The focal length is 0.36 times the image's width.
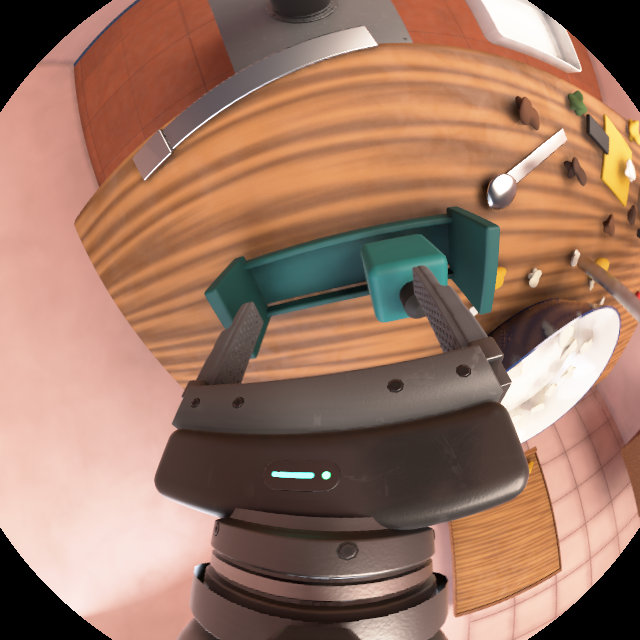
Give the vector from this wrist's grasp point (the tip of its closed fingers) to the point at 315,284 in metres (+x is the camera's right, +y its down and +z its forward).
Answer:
(-0.014, -0.026, 0.119)

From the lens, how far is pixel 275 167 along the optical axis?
20.6 cm

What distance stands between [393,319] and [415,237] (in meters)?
0.082

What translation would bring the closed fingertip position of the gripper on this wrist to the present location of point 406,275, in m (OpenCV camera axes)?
(0.058, -0.018, 0.012)

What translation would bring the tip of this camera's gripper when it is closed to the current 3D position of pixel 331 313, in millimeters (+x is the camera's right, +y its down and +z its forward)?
(8, 7, 166)

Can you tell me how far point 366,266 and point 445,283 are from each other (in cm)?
6.8

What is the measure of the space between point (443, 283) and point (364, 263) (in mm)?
69

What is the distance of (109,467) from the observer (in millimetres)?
589

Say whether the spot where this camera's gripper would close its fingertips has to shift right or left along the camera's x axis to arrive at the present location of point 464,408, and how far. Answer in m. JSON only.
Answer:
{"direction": "right", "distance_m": 0.029}

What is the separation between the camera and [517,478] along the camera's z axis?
2.8 centimetres

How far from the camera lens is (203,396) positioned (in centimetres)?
7.6

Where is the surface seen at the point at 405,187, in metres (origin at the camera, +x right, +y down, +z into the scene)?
(0.094, -0.145, 0.211)

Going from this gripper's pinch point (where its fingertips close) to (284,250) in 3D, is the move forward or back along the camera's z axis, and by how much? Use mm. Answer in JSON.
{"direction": "forward", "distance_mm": 82}

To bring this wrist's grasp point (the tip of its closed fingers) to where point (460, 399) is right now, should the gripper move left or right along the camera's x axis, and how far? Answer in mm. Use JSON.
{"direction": "right", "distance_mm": 28}

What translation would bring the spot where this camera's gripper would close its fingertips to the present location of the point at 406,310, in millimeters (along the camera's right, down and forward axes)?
(56, 9, 9)

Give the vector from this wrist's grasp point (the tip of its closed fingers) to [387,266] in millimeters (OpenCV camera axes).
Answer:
(43, -24, 12)

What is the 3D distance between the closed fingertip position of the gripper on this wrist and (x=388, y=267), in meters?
0.051

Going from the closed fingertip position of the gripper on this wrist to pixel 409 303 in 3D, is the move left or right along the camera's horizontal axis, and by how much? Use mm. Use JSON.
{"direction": "right", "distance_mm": 56}

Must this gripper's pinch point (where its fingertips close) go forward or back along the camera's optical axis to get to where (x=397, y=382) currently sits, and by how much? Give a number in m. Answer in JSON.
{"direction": "back", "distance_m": 0.093}

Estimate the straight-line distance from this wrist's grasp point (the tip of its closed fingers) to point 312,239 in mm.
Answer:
130
